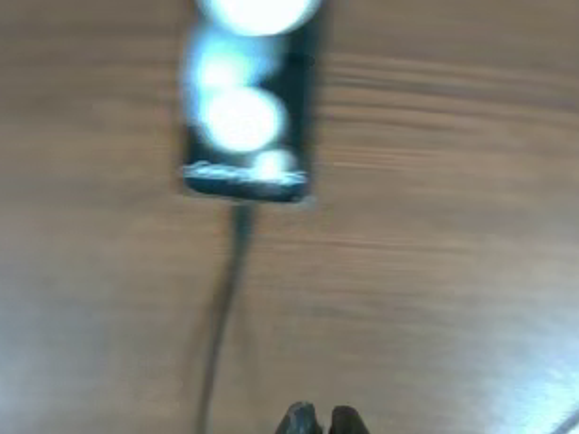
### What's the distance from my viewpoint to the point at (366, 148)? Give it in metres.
0.340 metres

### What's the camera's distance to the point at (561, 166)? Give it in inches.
13.1 inches

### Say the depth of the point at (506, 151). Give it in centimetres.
33.5 centimetres

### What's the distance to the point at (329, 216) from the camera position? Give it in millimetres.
345 millimetres

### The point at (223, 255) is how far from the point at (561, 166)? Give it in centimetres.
19.6 centimetres

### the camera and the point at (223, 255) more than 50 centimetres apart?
No

